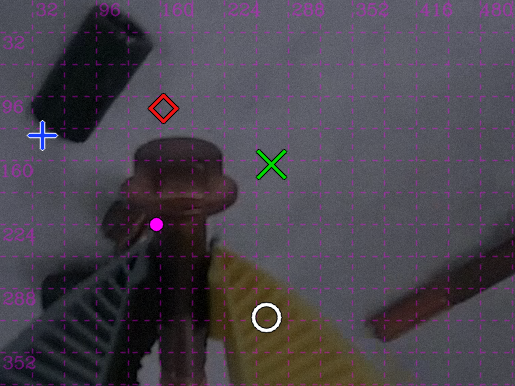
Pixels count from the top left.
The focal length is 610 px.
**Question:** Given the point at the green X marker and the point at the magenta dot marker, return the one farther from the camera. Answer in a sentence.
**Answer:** The point at the green X marker sits farther back.

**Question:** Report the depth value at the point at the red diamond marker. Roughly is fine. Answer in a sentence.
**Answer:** The camera is 7 inches from the point at the red diamond marker.

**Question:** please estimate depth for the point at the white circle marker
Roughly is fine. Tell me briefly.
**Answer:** Looks like 4 inches.

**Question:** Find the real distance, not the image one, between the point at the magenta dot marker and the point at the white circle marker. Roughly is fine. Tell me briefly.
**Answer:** Around 1 inch.

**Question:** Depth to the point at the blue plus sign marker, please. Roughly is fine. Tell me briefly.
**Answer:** Somewhere near 7 inches.

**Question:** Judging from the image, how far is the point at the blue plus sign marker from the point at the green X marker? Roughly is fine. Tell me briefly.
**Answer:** Around 3 inches, point to point.

